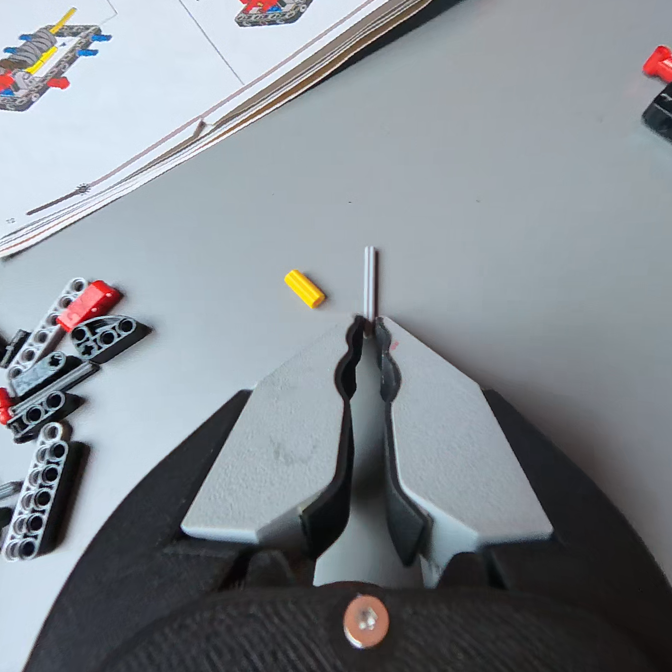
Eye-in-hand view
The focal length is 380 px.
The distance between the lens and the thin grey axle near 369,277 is 156 millimeters.
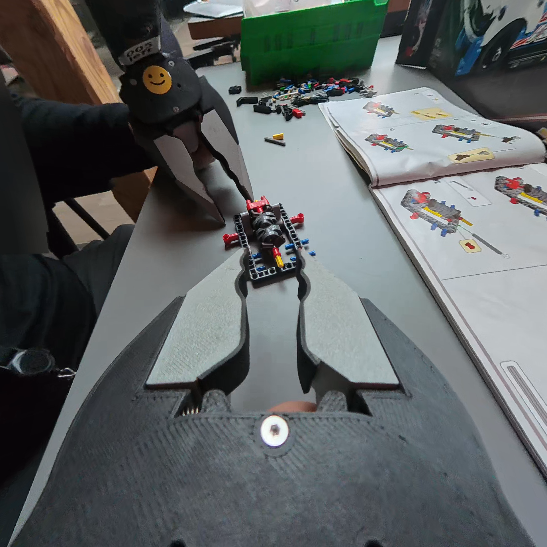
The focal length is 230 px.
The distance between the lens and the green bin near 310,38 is 456 millimeters.
